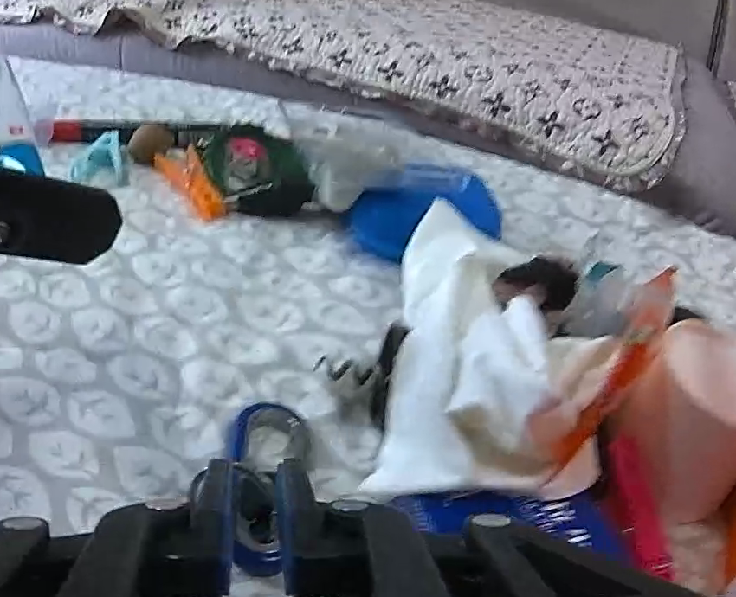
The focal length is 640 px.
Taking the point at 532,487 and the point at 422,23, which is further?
the point at 422,23

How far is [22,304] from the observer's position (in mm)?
247

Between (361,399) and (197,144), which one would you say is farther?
(197,144)

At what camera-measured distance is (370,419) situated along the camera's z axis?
22.3cm

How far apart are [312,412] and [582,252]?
18.7 centimetres

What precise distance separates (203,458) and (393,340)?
75 mm

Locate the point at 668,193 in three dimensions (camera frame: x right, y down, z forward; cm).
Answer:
(36.9, -12.9, 72.4)

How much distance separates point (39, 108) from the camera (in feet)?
1.406

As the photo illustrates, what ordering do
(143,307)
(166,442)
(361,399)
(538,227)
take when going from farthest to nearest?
(538,227) > (143,307) > (361,399) > (166,442)

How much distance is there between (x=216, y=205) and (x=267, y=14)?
0.686 metres

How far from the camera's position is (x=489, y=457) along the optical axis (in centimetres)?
18.0

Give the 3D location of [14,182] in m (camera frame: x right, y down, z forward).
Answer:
(-0.067, -0.024, 0.111)

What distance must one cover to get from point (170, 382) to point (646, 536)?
0.171 metres

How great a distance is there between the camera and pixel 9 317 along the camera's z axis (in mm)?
239

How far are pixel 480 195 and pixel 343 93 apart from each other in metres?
0.545

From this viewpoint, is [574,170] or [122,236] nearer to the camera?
[122,236]

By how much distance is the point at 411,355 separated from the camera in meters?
0.204

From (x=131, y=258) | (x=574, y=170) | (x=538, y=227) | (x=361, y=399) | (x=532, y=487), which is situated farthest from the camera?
(x=574, y=170)

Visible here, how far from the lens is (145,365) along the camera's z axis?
0.229m

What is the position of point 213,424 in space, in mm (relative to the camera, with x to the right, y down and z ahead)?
(-52, 43, 212)

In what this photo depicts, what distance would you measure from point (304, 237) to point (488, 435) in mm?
167

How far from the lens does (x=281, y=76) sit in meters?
0.821

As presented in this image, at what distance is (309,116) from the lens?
437mm
